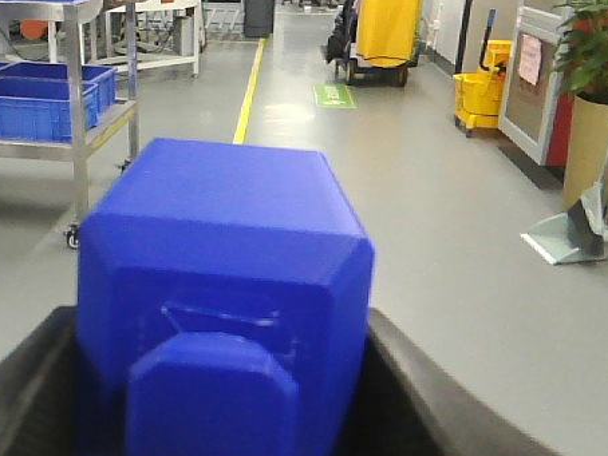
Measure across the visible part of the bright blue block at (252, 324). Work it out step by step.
Real size: about 4.7 cm
Edge pixels: (77, 308), (368, 335)
Size in the image = sqrt((368 - 77)^2 + (335 - 308)^2) = 292 px
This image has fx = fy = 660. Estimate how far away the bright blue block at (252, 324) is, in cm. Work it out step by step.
Depth = focal length * real size / size in the image = 660 * 4.7 / 292 = 10.6 cm
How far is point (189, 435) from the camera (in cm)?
9.3
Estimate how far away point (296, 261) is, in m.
0.099
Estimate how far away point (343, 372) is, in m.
0.104
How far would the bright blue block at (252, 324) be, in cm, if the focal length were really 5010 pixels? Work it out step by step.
Depth = focal length * real size / size in the image = 5010 * 4.7 / 292 = 80.6 cm
